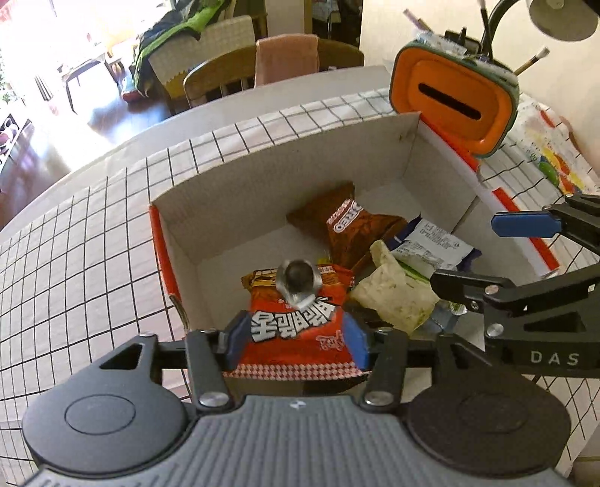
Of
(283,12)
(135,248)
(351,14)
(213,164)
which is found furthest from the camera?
(351,14)

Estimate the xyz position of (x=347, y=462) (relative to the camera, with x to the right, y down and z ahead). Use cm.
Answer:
(0.9, 3.9, 4.0)

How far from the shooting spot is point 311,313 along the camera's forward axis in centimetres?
18.7

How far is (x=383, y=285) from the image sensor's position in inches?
8.33

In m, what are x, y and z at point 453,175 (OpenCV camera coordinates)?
(0.153, -0.074, 0.239)

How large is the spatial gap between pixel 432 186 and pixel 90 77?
3908 millimetres

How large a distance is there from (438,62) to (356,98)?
0.590 ft

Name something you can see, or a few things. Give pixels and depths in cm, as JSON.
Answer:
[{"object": "blurred silver-wrapped round snack", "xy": [298, 281], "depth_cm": 20.0}, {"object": "red packet", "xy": [296, 330], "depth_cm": 17.7}, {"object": "brown Oreo packet", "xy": [353, 229], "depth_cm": 23.8}, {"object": "checked tablecloth", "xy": [94, 262], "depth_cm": 29.3}, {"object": "cardboard box", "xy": [285, 180], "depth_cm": 25.1}, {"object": "pale crumpled packet", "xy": [394, 292], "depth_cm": 20.7}]

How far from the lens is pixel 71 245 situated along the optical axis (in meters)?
0.31

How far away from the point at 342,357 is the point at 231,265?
15.8cm

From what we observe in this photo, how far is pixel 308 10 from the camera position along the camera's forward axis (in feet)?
4.83

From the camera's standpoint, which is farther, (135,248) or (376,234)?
(135,248)

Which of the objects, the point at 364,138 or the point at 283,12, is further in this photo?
the point at 283,12

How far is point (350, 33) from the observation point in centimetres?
239.8

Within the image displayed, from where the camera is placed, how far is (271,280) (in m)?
0.21

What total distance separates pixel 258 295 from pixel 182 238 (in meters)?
0.10

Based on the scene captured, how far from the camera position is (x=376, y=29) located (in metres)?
0.78

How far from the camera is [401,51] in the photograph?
0.30m
